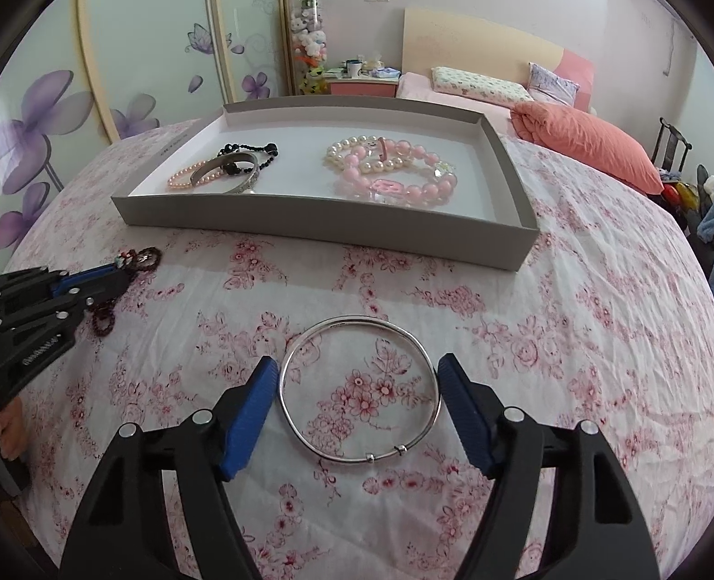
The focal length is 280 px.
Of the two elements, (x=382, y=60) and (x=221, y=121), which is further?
(x=382, y=60)

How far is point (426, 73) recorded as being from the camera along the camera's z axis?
1.493 m

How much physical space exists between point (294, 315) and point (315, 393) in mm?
41

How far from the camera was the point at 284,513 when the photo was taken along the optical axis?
84mm

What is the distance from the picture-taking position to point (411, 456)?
9.9cm

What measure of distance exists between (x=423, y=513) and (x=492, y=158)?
25.9 centimetres

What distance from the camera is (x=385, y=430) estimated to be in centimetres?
10.6

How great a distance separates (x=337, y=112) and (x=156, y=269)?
24.8cm

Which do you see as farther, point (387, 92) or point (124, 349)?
point (387, 92)

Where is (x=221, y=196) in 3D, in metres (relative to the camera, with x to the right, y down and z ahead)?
(-0.080, -0.055, 0.146)

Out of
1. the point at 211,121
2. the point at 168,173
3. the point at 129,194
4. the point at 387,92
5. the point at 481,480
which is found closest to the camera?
the point at 481,480

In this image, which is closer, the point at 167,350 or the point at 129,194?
the point at 167,350

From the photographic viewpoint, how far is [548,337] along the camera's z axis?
5.00 inches

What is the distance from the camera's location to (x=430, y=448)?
0.100 metres

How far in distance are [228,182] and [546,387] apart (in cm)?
27.0

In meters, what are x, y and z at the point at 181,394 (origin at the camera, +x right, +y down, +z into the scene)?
(-0.087, 0.051, 0.112)

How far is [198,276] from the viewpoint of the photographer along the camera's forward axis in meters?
0.154

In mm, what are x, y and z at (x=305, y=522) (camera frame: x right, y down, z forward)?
(-21, 93, 82)

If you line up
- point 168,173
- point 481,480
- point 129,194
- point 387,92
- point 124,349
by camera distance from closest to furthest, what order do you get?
point 481,480
point 124,349
point 129,194
point 168,173
point 387,92

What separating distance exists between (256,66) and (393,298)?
6.344 ft

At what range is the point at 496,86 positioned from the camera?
1.219 meters

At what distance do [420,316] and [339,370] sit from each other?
1.89 inches

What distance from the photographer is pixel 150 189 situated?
21.1 cm
